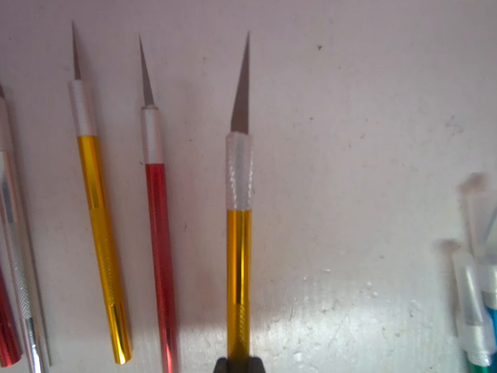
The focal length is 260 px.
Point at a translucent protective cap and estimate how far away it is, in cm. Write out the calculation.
Position in the image: (475, 328)
Endpoints: (461, 250), (481, 365)
Span in pixels = sqrt((481 - 461)**2 + (365 - 250)**2) = 117 px
True span ~ 5.0 cm
Depth = focal length * true span / span in pixels = 260 * 5.0 / 117 = 11.1 cm
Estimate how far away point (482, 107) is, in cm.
10.8
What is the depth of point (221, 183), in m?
0.113
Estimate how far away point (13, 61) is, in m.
0.105
